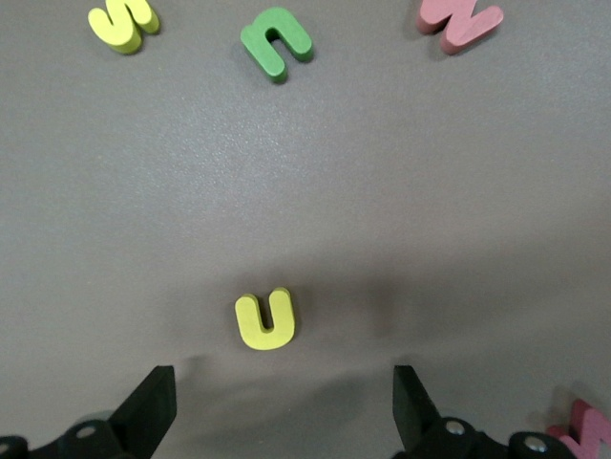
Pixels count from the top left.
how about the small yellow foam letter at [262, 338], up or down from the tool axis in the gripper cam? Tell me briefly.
Up, in its own frame.
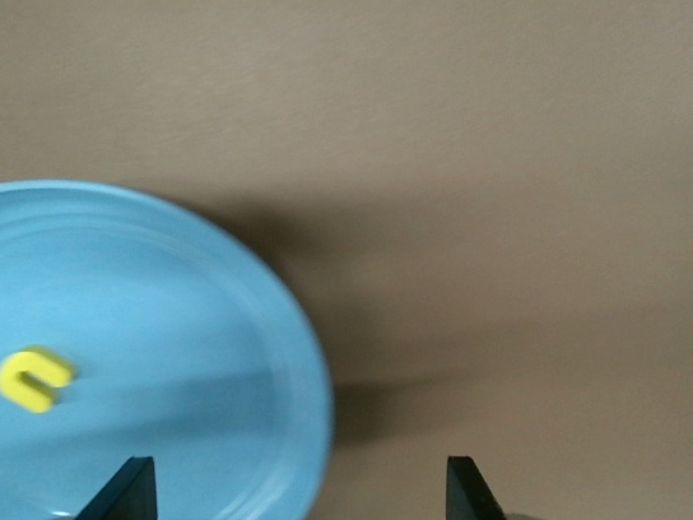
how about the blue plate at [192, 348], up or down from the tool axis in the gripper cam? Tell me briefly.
Up, in its own frame.
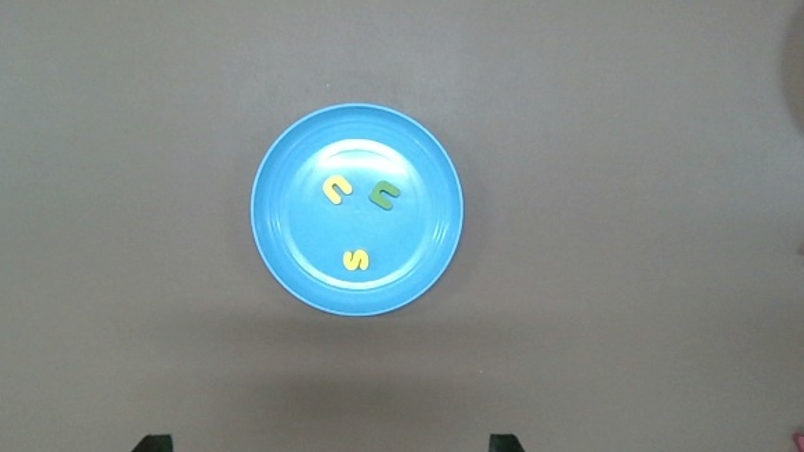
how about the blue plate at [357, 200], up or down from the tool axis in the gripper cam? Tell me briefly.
Up, in its own frame.
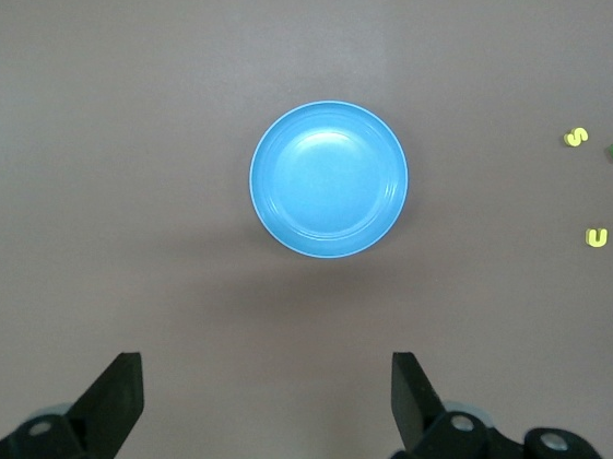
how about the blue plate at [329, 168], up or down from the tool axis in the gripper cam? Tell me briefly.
Up, in its own frame.
